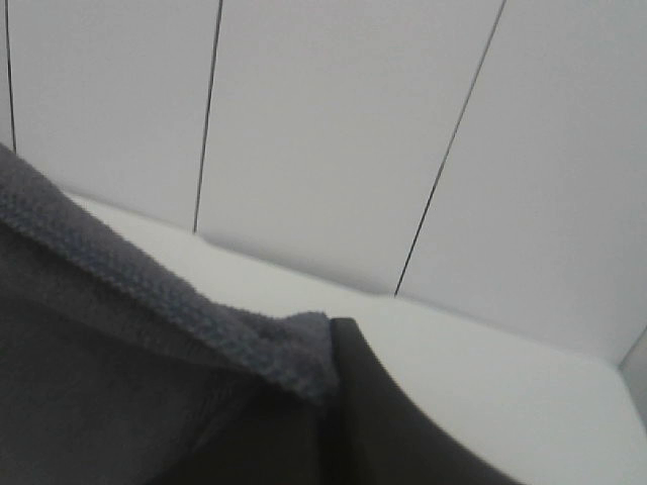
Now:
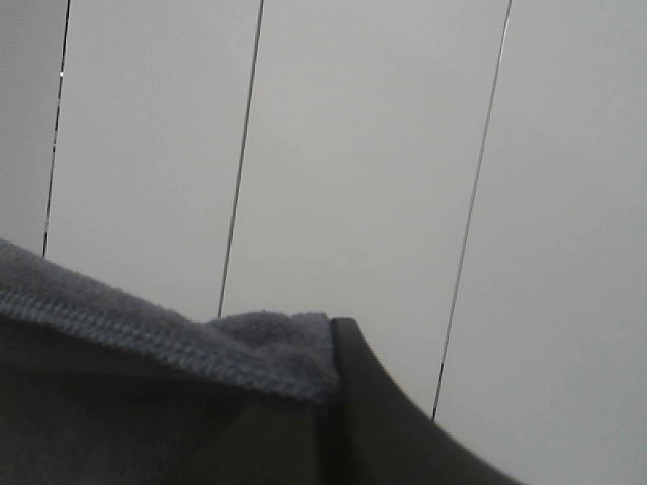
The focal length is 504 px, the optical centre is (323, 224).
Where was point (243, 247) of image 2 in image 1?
out of view
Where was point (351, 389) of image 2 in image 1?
on the gripper
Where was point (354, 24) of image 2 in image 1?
out of view
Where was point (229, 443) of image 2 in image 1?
on the gripper
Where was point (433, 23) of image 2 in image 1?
out of view
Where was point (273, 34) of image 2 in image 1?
out of view
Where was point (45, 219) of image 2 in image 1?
out of view
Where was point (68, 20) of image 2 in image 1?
out of view
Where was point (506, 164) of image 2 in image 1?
out of view
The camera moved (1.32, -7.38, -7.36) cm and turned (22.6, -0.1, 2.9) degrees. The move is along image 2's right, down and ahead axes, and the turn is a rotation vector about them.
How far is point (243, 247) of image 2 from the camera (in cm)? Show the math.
In image 1: out of view, so can't triangulate
Depth by eye ≈ 69.7 cm
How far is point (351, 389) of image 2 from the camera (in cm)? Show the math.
In image 1: it moves with the camera, so can't triangulate
Depth by eye ≈ 8.5 cm
